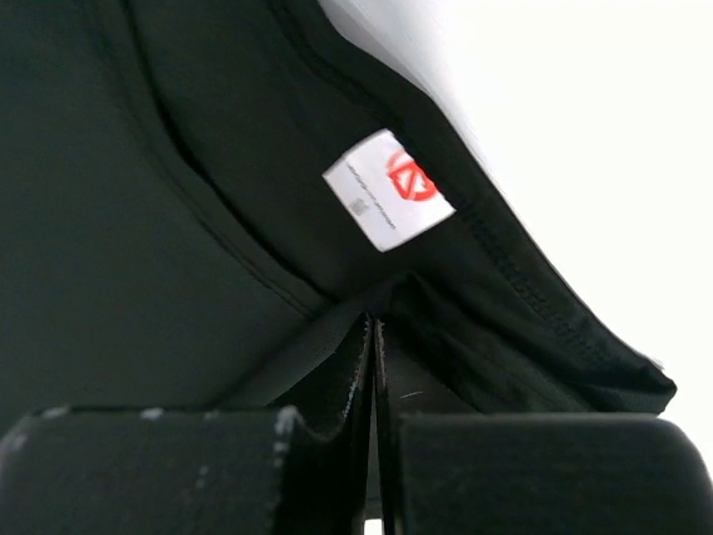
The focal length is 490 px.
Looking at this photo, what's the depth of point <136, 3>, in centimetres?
Depth: 12.3 cm.
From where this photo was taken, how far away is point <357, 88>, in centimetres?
It's about 11.9 cm away.
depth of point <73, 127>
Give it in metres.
Point <73, 127> sits about 0.147 m away.
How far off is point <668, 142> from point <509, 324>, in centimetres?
I get 6.5 cm.
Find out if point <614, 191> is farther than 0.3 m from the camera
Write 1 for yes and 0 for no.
0
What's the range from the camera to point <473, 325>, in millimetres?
Approximately 150 mm.
